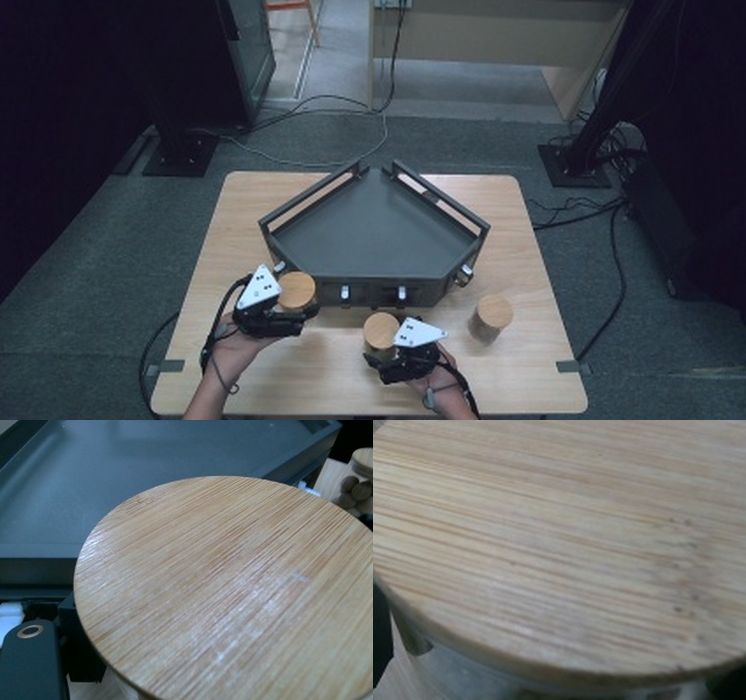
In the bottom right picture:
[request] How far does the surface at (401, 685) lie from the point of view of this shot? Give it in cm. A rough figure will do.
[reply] 13 cm
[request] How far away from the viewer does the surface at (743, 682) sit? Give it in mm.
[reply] 77 mm
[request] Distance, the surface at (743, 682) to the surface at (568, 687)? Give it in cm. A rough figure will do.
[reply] 6 cm
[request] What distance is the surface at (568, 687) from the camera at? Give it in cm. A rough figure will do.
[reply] 3 cm
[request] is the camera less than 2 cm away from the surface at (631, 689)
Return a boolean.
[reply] false
